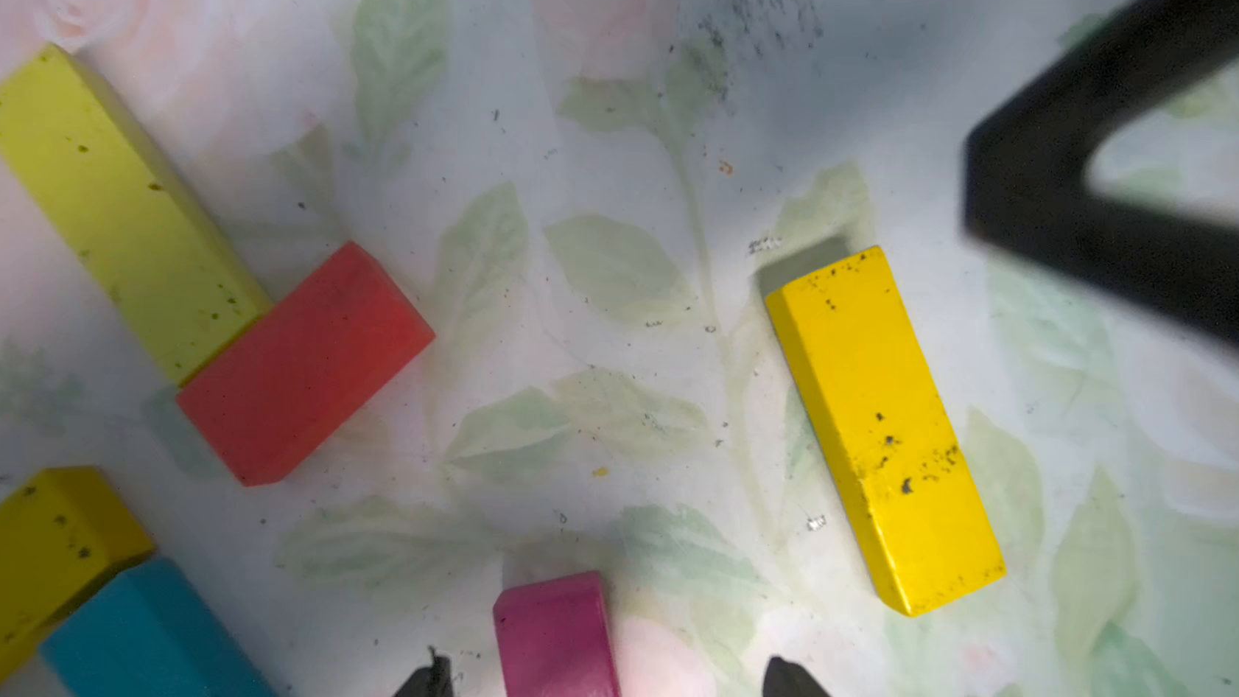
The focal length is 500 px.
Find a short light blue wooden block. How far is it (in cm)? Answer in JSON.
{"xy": [173, 694], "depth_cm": 12.4}
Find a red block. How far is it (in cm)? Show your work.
Pixel: (266, 402)
Opposite edges: (214, 449), (397, 287)
Apparent size = sqrt((397 - 214)^2 + (449 - 287)^2) = 244 px
Real size ≈ 5.8 cm
Depth = focal length * real size / apparent size = 500 * 5.8 / 244 = 11.9 cm
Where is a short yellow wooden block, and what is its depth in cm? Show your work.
Pixel: (870, 396)
Opposite edges: (821, 269), (950, 601)
Apparent size = sqrt((950 - 821)^2 + (601 - 269)^2) = 356 px
Real size ≈ 8.7 cm
Depth = focal length * real size / apparent size = 500 * 8.7 / 356 = 12.2 cm
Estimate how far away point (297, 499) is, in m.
0.138
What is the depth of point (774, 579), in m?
0.140
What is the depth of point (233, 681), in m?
0.130
